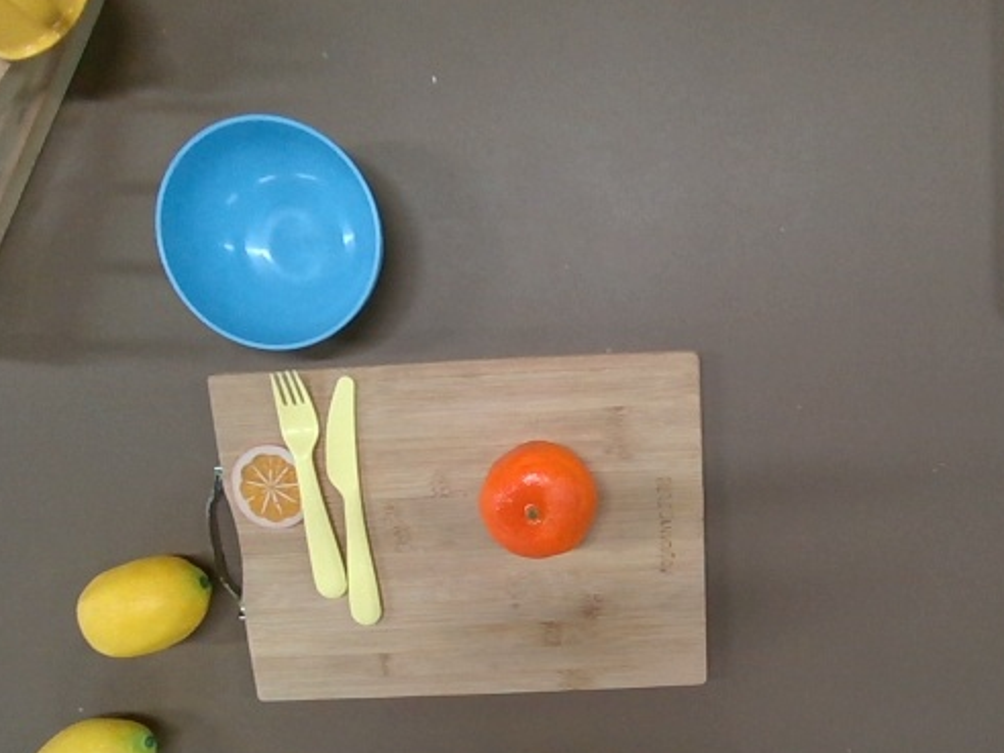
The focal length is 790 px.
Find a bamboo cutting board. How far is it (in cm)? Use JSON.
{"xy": [480, 619], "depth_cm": 56.1}
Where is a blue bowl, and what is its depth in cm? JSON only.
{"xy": [268, 219], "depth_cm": 50.7}
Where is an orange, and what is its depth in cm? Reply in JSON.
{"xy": [539, 490], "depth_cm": 48.4}
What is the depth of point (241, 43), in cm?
49.8
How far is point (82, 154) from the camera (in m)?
0.512
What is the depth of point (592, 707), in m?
0.588
